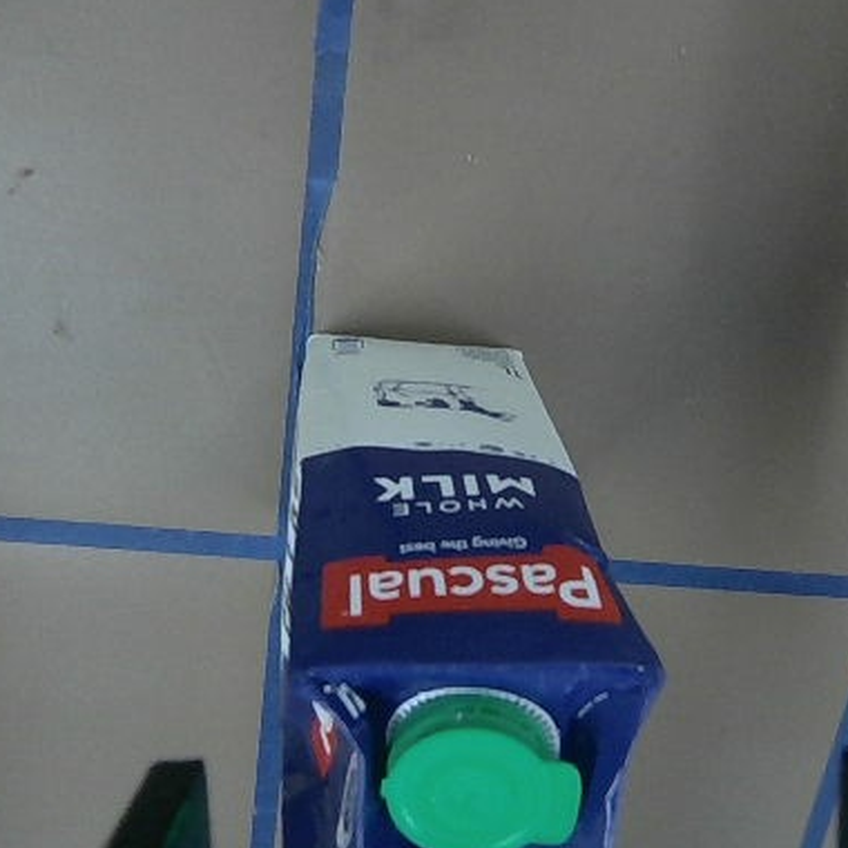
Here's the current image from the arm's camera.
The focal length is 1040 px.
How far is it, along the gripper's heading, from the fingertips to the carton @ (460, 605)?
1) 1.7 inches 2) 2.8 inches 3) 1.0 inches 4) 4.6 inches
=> 1)
